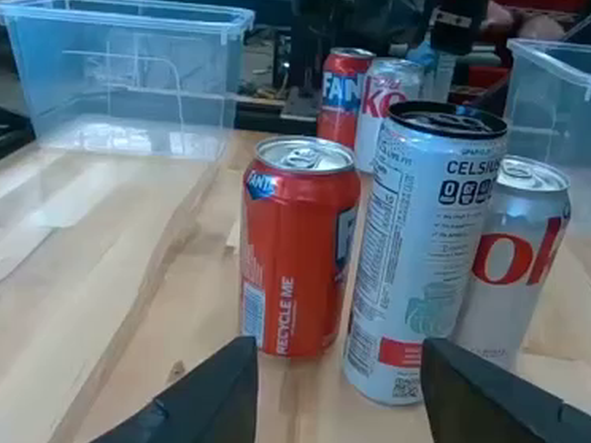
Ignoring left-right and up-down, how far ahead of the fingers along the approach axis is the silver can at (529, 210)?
About 15.8 centimeters
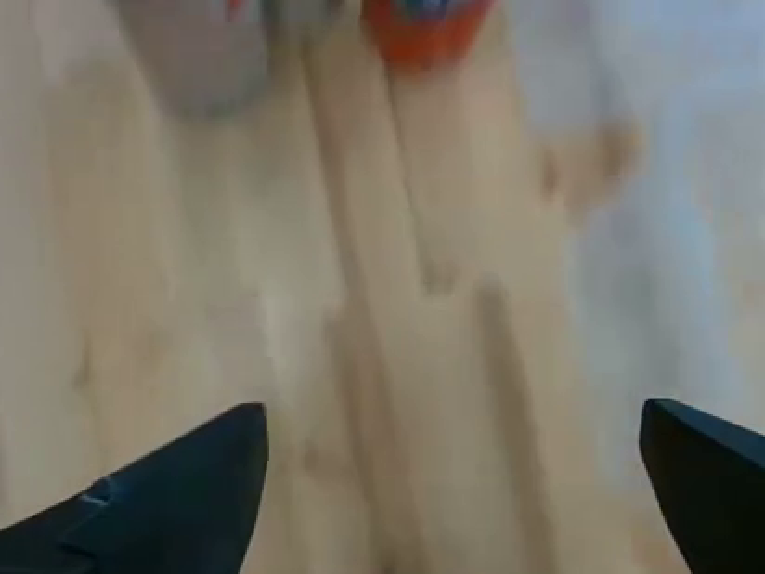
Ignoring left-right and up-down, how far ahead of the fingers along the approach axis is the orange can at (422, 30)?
About 22.4 centimeters
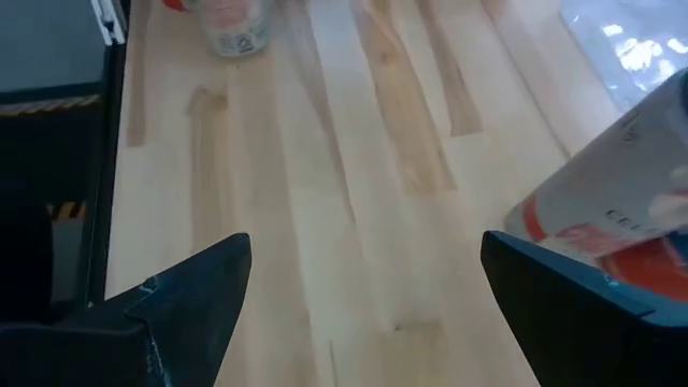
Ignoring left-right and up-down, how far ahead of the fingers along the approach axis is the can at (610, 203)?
About 5.8 centimeters
